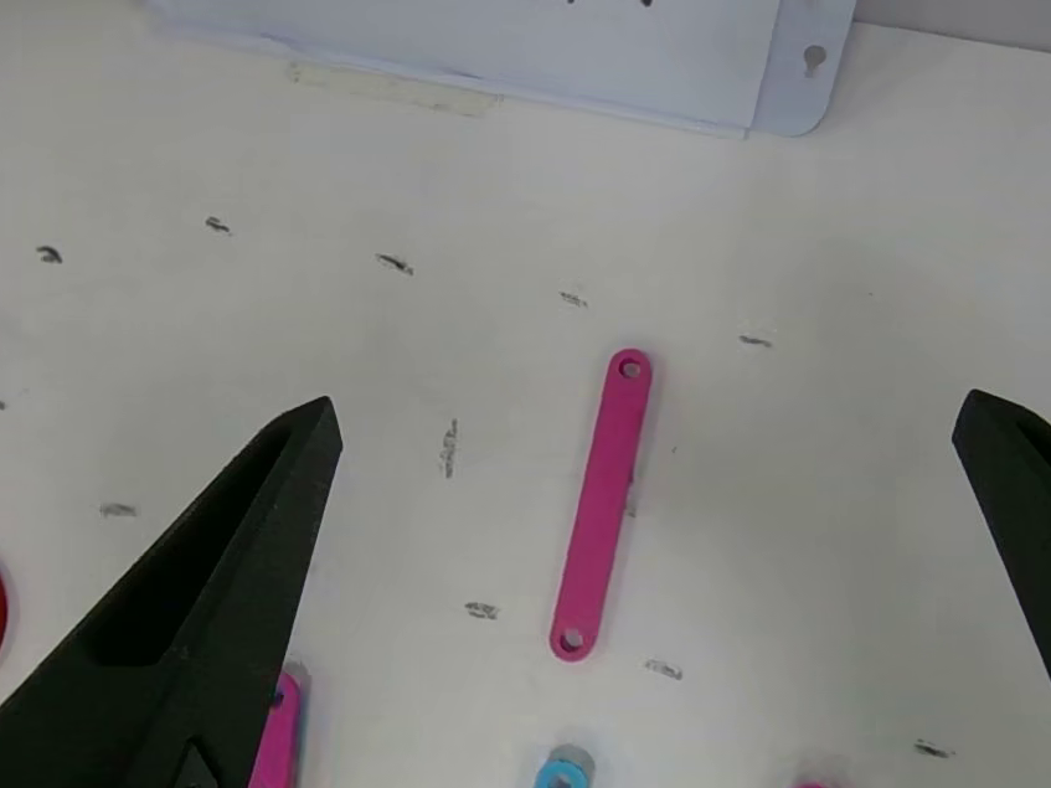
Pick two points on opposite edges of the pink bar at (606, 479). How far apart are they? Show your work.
Physical span: about 12.9 cm
Opposite edges: (568, 661), (635, 349)
Span in pixels = sqrt((635 - 568)^2 + (661 - 349)^2) = 319 px
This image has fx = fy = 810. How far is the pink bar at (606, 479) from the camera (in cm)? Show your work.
Distance = focal length * physical span / span in pixels = 810 * 12.9 / 319 = 32.8 cm
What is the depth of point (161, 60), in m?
0.391
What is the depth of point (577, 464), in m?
0.336
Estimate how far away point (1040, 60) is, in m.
0.339
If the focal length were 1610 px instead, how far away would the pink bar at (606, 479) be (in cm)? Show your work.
Distance = focal length * physical span / span in pixels = 1610 * 12.9 / 319 = 65.1 cm
